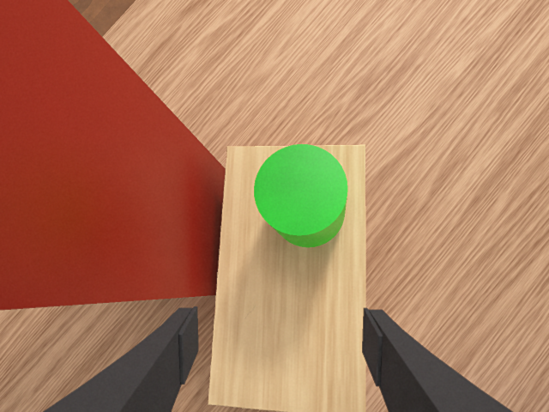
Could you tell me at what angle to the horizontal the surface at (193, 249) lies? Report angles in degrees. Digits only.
90
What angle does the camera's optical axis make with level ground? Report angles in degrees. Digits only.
75
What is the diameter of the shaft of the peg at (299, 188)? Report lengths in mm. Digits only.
41
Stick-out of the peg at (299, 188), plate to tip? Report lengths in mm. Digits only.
51
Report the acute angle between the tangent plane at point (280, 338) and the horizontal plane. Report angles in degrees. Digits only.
0
